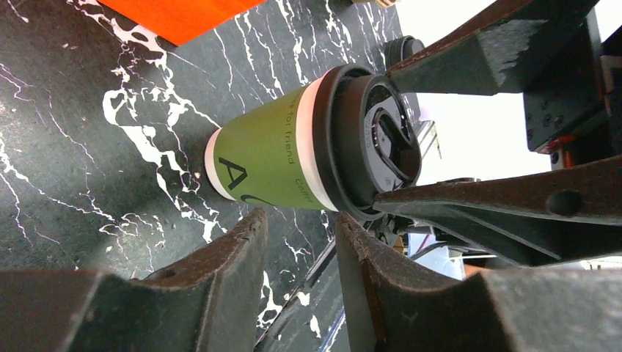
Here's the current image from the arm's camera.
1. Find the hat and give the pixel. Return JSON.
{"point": null}
2. Estimate the camera's range to the green coffee cup at (263, 158). Use cm. Return JSON.
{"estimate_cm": 17.8}
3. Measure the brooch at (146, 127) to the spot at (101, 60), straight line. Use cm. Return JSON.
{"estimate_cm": null}
